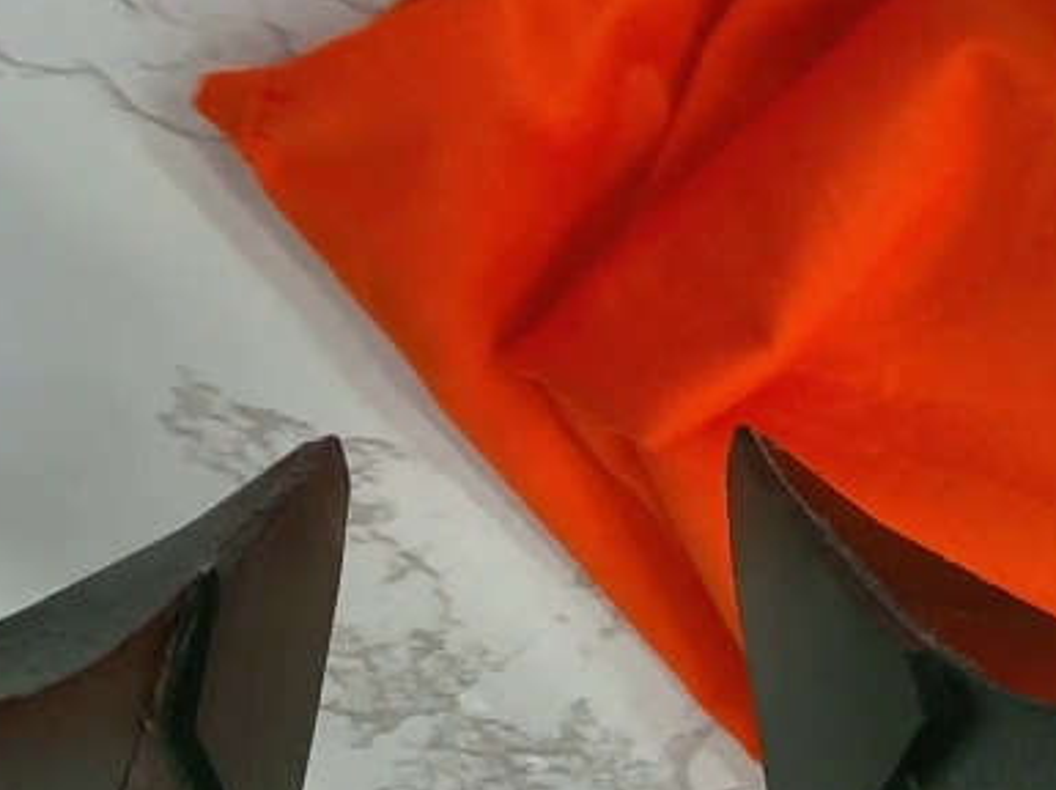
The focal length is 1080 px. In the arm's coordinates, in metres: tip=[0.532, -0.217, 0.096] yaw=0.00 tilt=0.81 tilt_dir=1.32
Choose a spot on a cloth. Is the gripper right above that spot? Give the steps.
Cloth: pixel (939, 135)
Going straight down, the gripper lands at: (454, 390)
Error right in the picture ≈ 0.088 m
Error up in the picture ≈ 0.048 m
Picture right, in the arm's axes = (cos(yaw), sin(yaw)) = (cos(0.00), sin(0.00)) = (1.000, 0.000)
Picture up, in the arm's axes = (-sin(yaw), cos(yaw)) = (0.000, 1.000)
Move = error right * picture right + error up * picture up = 0.088 * (1.000, 0.000) + 0.048 * (0.000, 1.000) = (0.088, 0.048) m
Goal = tip + move = (0.532, -0.217) + (0.088, 0.048) = (0.620, -0.169) m
Distance to move = sqrt(0.088^2 + 0.048^2) = 0.100 m
Lined up (within 0.02 m)? 0.100 >= 0.02, so no
